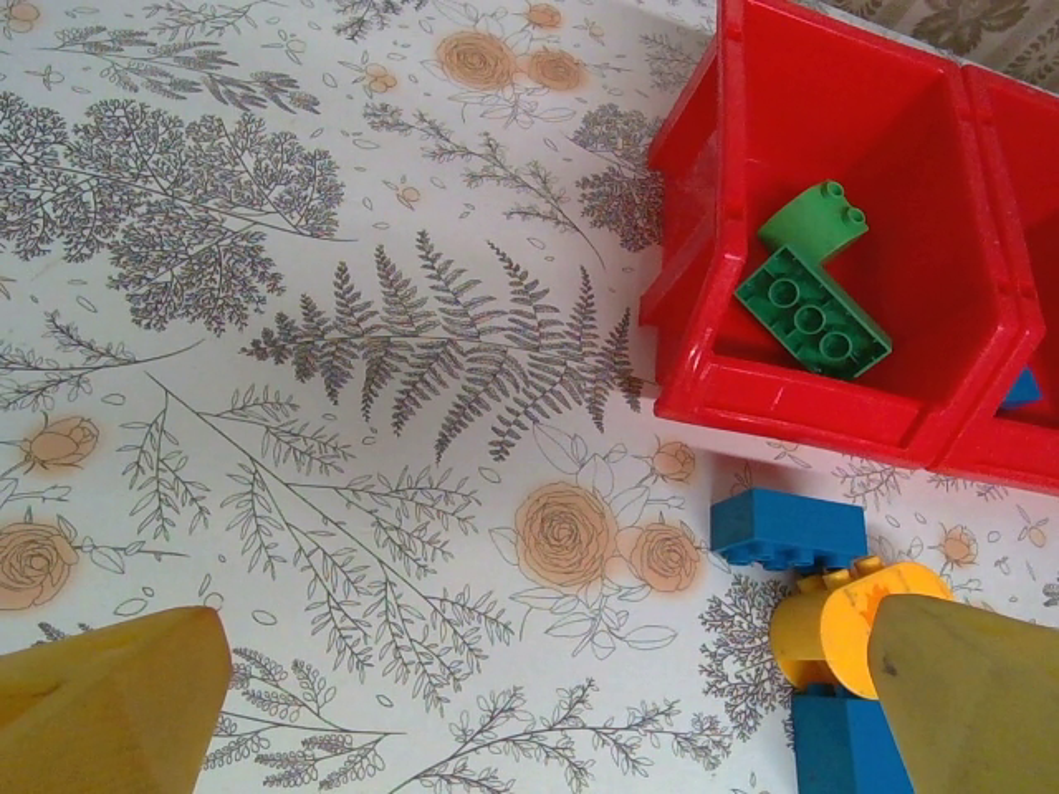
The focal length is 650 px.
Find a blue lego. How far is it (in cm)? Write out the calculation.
Position in the image: (781, 530)
Edges: (712, 526), (866, 534)
Size in pixels = √((866 - 712)² + (534 - 526)²) = 154 px
True size ≈ 5.6 cm
Depth = focal length × true size / size in pixels = 650 × 5.6 / 154 = 23.6 cm
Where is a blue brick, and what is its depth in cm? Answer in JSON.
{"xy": [1031, 389], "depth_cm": 28.6}
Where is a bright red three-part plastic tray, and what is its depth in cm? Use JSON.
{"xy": [800, 98], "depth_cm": 30.0}
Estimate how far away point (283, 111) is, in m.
0.283
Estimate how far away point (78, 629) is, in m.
0.195
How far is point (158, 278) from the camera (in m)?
0.241
